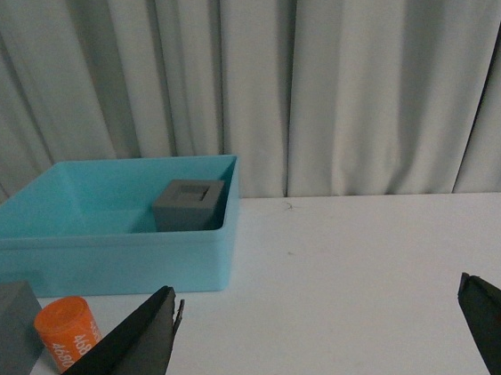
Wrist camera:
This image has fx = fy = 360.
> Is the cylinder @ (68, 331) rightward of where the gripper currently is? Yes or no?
no
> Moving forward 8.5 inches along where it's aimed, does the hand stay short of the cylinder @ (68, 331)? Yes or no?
no
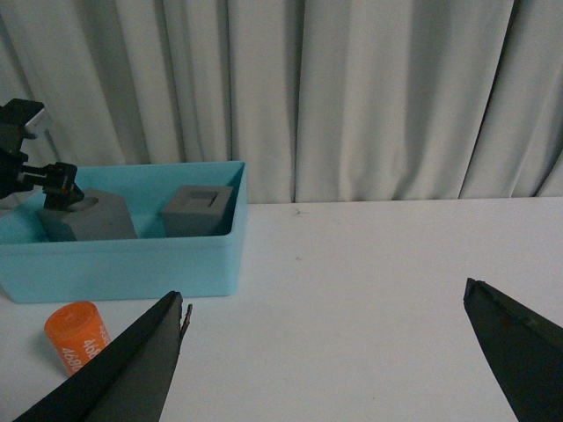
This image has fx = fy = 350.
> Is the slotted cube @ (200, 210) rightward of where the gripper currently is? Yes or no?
no
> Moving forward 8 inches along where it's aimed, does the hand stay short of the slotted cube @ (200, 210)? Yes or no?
yes
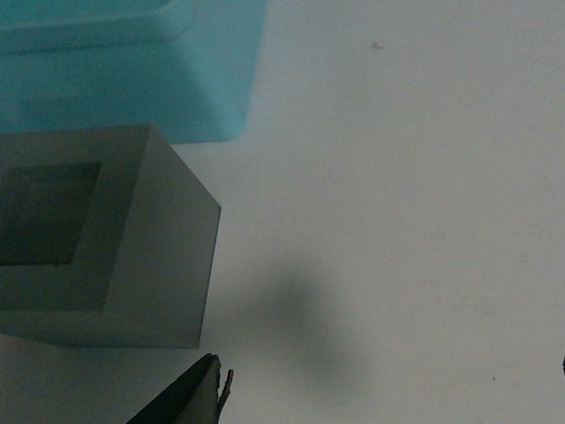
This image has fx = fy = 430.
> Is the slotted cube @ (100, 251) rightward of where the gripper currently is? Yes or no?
no
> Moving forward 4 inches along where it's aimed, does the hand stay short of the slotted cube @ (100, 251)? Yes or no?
no
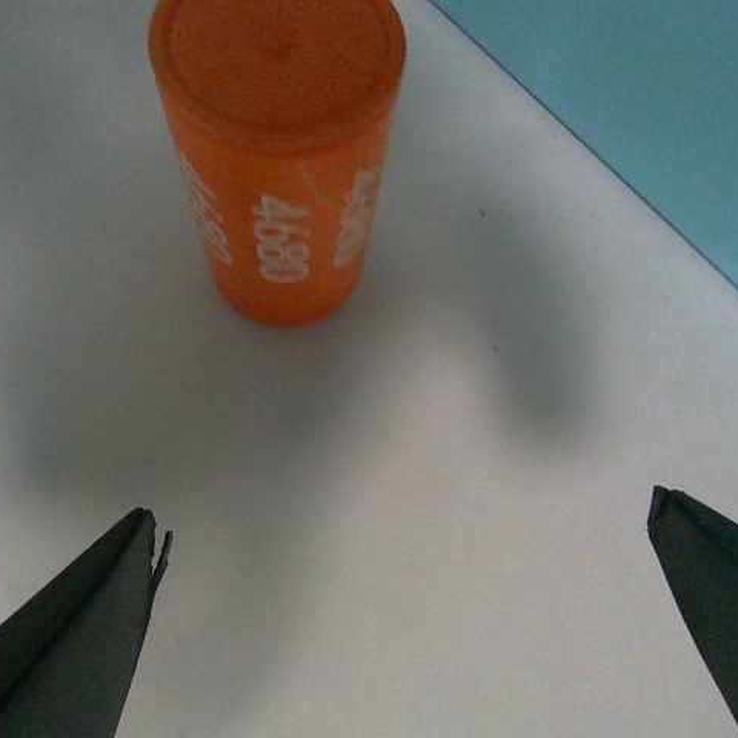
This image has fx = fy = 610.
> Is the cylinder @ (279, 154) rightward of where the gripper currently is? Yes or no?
no
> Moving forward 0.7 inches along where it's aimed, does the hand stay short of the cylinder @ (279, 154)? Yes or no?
yes
